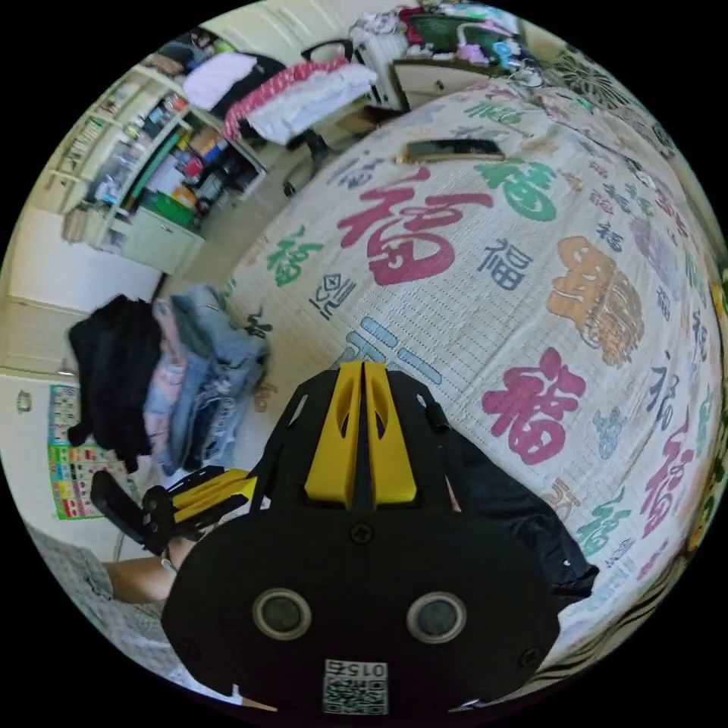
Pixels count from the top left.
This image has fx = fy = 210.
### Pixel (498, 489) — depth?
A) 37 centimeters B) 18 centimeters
B

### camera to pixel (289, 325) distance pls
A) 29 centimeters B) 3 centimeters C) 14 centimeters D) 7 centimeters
A

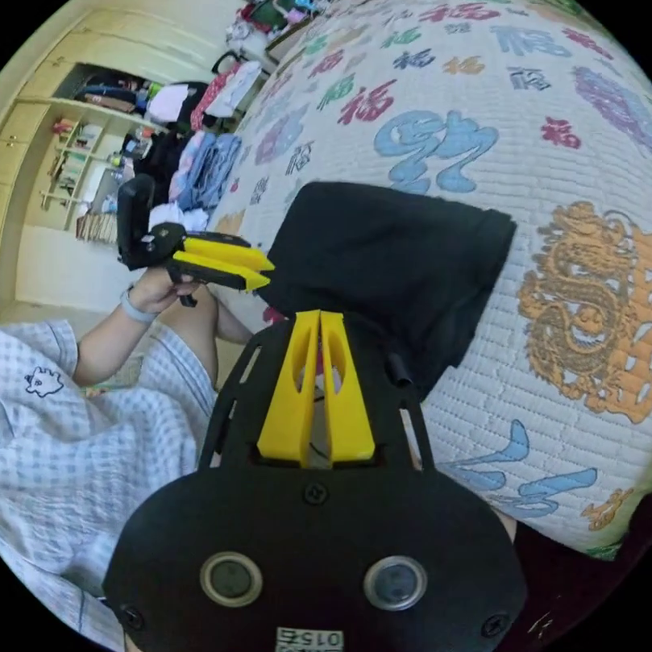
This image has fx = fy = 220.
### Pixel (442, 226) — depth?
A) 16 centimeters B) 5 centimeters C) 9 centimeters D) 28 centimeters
A

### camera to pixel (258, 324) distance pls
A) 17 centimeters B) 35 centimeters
B

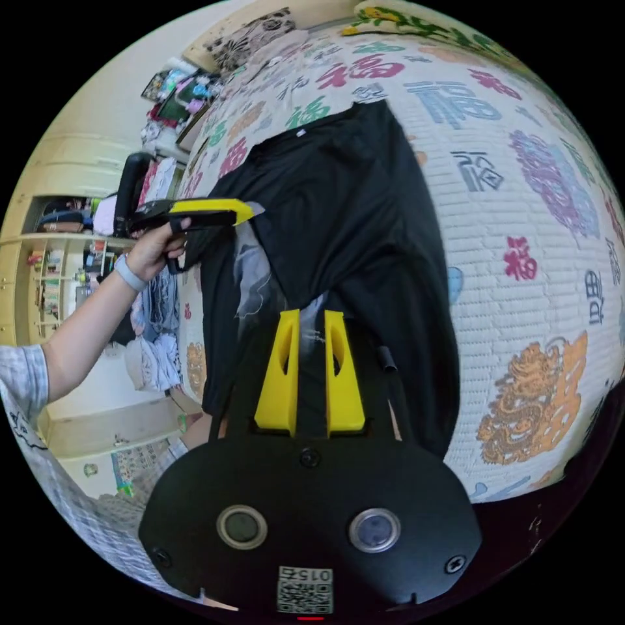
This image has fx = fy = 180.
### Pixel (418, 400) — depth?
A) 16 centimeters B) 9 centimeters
A

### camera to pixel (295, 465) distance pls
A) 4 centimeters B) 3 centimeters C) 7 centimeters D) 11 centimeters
A

